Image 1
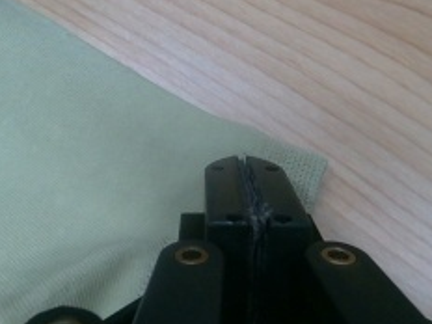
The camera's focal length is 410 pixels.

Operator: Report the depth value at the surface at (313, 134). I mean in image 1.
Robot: ~12.4 cm.
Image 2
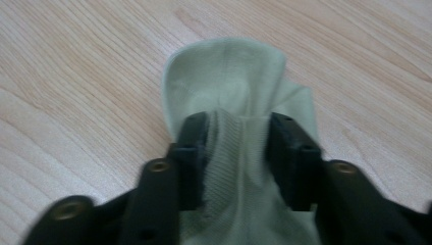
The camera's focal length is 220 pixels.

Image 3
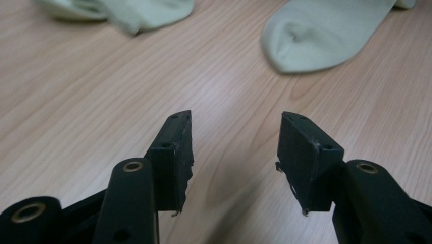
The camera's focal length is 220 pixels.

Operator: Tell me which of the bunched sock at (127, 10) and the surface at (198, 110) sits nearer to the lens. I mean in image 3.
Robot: The surface at (198, 110).
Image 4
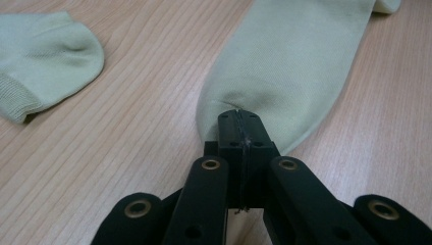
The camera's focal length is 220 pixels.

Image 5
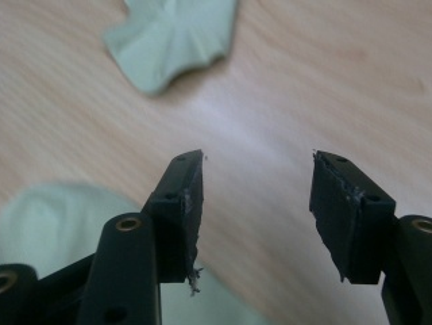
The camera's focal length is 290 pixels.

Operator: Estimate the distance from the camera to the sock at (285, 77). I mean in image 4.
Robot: ~11.1 cm.
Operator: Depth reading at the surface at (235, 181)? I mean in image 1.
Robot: ~9.0 cm.
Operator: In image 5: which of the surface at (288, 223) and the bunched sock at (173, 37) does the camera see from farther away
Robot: The bunched sock at (173, 37).
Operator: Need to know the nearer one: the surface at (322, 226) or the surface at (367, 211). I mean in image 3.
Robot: The surface at (367, 211).
